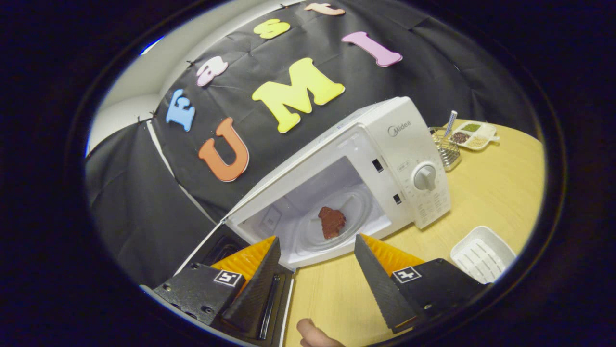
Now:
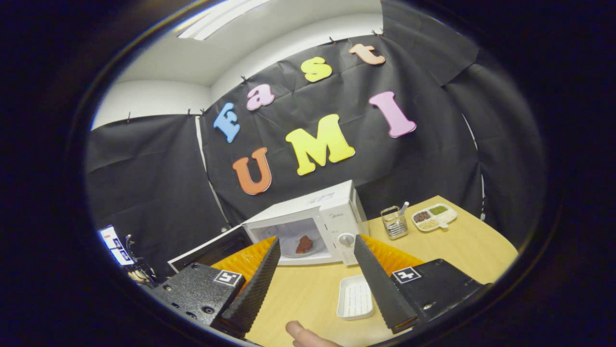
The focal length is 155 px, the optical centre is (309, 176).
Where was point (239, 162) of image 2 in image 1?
[205, 147]
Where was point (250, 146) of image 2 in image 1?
[212, 123]
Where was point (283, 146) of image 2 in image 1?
[251, 107]
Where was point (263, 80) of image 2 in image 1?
[212, 55]
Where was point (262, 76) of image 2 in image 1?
[209, 53]
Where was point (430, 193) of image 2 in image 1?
[443, 124]
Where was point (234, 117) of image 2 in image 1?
[186, 102]
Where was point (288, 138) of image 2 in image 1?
[255, 96]
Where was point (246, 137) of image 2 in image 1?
[205, 116]
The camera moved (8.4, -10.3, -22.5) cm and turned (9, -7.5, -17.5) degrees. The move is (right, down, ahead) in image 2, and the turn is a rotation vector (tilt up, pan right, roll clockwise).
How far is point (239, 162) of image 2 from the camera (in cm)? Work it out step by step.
Match in image 1: (205, 147)
Lens distortion: too large to triangulate
Depth by eye ≈ 98.1 cm
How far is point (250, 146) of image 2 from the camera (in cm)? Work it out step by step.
Match in image 1: (212, 123)
Lens distortion: too large to triangulate
Depth by eye ≈ 97.6 cm
